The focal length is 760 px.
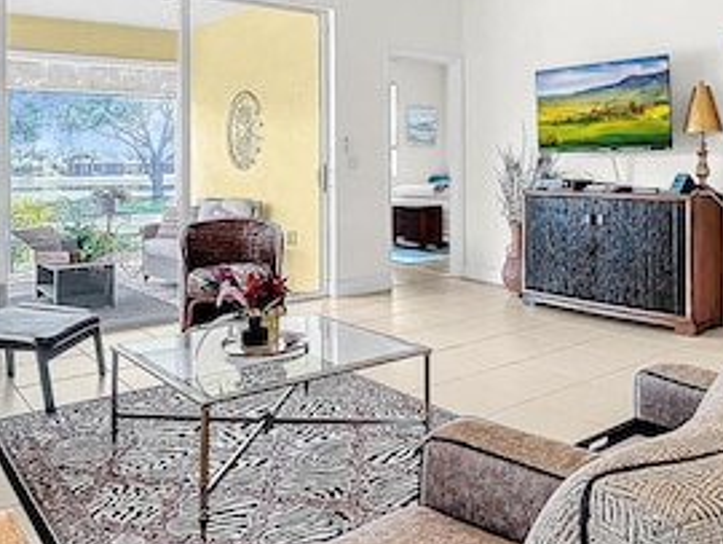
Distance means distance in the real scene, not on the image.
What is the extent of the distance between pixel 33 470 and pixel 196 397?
2.97 feet

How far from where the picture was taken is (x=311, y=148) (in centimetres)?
625

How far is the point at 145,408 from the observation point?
3.70 meters

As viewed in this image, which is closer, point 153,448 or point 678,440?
point 678,440

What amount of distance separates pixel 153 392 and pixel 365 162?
3036 mm

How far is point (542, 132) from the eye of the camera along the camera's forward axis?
6054 millimetres

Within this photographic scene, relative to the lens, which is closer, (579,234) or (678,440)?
(678,440)

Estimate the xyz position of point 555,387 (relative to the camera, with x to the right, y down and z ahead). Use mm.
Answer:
(992, 552, 3898)

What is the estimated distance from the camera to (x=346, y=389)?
12.8ft

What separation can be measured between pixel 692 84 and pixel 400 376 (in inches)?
118

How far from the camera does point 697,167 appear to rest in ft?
16.7

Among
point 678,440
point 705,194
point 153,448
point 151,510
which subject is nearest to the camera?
point 678,440

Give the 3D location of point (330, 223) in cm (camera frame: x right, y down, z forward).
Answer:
(-24, -44, 629)

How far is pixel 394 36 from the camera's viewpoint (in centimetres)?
638

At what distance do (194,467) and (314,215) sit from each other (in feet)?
11.3

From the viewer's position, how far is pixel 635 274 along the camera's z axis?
5.09 meters

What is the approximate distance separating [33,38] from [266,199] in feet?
7.04

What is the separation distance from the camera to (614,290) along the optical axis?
5.23m

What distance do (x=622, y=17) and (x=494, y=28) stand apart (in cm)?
135

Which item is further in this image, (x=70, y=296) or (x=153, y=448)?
(x=70, y=296)

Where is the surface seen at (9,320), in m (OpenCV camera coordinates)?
(-1.55, 0.18, 3.58)

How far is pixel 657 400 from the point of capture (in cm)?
211

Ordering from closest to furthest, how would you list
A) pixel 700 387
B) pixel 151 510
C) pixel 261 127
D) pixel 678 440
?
pixel 678 440
pixel 700 387
pixel 151 510
pixel 261 127
